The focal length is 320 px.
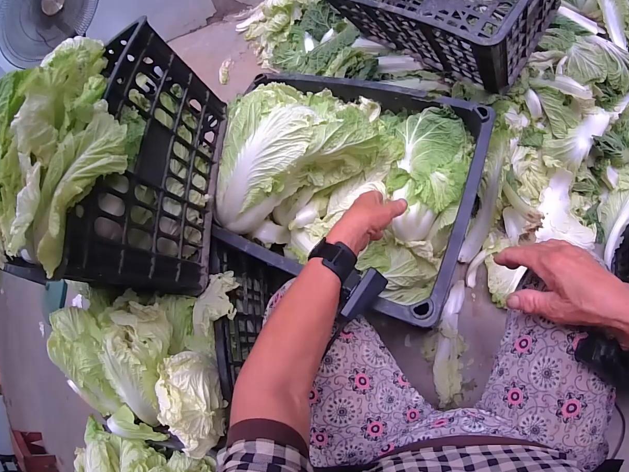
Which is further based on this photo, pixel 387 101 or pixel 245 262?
pixel 245 262

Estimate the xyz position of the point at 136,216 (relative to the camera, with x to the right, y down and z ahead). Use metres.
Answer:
(-0.242, -0.025, 0.380)

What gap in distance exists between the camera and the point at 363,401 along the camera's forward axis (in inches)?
13.82

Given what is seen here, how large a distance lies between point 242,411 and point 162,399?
0.766 feet

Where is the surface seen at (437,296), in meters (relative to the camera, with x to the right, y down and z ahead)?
(0.145, 0.073, 0.356)

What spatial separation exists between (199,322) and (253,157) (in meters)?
0.28

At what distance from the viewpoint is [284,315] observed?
0.944ft

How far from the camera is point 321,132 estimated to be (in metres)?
0.45

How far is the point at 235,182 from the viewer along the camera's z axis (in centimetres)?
49.4

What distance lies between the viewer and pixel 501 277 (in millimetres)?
545

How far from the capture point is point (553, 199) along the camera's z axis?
0.53m

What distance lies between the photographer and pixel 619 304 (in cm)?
16.5

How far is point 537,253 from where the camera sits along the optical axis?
233 mm

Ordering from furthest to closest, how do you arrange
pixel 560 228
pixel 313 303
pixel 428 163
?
pixel 560 228 → pixel 428 163 → pixel 313 303

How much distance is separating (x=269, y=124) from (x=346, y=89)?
168 mm

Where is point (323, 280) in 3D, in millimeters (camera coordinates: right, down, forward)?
(8, 45, 325)

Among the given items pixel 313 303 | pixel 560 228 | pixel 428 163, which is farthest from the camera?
pixel 560 228

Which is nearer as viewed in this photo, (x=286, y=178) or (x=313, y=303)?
(x=313, y=303)

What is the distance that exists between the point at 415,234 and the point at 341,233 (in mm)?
181

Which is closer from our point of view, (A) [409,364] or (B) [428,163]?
(B) [428,163]

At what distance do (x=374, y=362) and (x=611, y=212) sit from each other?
616 millimetres

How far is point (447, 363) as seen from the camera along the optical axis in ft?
1.85

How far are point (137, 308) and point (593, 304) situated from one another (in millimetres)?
535
